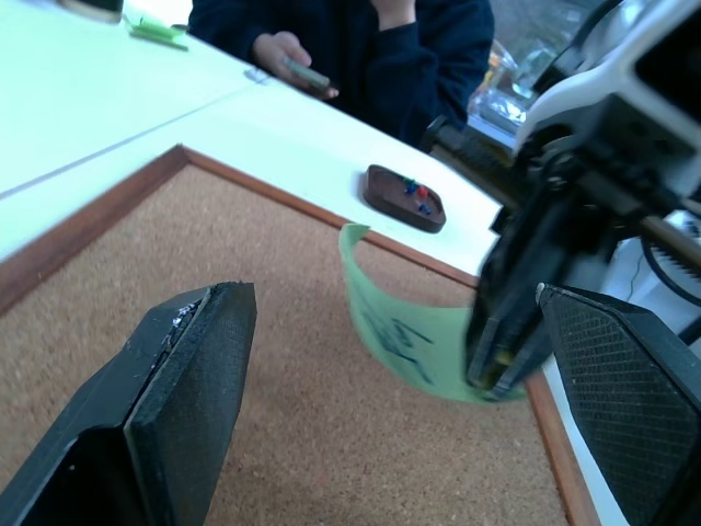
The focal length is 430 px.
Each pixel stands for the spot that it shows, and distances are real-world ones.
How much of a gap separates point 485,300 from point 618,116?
0.065 metres

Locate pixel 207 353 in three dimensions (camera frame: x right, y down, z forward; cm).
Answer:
(-2.4, 1.5, 7.1)

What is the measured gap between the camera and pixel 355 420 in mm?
197

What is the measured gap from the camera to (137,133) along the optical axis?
0.340 metres

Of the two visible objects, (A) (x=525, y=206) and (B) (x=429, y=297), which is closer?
(A) (x=525, y=206)

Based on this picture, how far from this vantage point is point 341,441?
7.28 inches

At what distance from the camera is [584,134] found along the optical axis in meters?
0.129

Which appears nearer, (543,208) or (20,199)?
(543,208)

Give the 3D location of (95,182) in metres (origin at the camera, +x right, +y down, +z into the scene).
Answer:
(-0.159, -0.052, 0.268)

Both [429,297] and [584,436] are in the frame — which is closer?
[584,436]

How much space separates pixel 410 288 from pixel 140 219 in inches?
7.18

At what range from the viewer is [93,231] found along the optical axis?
220 millimetres

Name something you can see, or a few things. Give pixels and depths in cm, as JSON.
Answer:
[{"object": "tray", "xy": [402, 197], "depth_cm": 44.8}, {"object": "dark sleeve", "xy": [439, 56], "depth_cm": 78.1}]

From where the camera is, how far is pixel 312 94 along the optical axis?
707 millimetres

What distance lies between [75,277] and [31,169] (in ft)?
0.352

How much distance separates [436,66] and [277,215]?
55.9 centimetres

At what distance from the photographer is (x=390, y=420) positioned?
0.206 m

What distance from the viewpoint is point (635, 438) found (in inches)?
2.68
